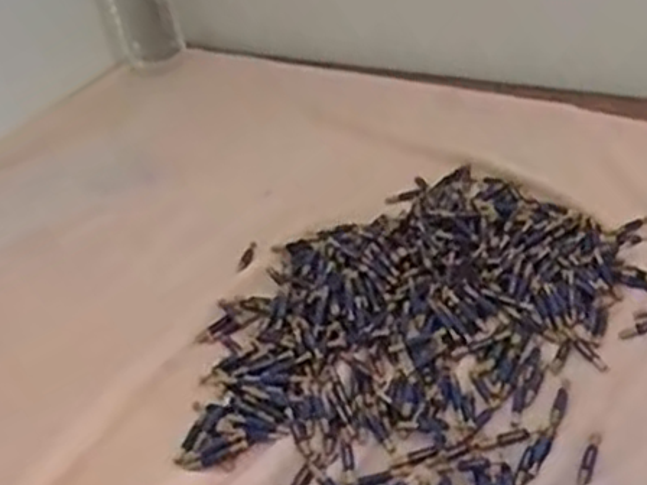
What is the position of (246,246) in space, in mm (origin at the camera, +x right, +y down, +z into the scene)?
(-59, 3, 741)

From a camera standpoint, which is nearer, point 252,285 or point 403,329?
point 403,329

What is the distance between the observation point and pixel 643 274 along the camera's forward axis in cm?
62.7

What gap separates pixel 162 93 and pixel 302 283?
407 millimetres

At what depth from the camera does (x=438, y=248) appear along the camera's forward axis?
2.209ft

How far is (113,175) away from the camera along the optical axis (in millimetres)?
861

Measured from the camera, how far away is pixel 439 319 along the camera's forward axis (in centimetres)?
61.8

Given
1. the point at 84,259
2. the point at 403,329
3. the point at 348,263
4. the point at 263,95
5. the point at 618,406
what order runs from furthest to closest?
1. the point at 263,95
2. the point at 84,259
3. the point at 348,263
4. the point at 403,329
5. the point at 618,406

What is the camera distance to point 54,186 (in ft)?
2.78

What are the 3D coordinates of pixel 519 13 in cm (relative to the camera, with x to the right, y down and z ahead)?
(23.5, -27.4, 113.1)

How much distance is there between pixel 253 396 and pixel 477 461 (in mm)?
149

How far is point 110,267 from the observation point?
0.76 meters

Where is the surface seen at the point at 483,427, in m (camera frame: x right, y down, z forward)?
(0.093, 0.108, 0.536)

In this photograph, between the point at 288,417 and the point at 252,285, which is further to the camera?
the point at 252,285

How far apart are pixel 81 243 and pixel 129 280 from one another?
0.230ft

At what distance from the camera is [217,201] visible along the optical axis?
81.0 centimetres

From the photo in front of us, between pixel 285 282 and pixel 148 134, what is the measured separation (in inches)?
11.85

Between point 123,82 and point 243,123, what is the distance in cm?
18.9

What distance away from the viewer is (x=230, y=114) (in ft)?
3.05

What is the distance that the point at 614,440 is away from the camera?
508mm

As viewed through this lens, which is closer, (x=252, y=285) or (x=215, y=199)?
(x=252, y=285)

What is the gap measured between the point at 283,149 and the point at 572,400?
1.332ft

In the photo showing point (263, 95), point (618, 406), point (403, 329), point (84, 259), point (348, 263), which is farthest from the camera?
point (263, 95)
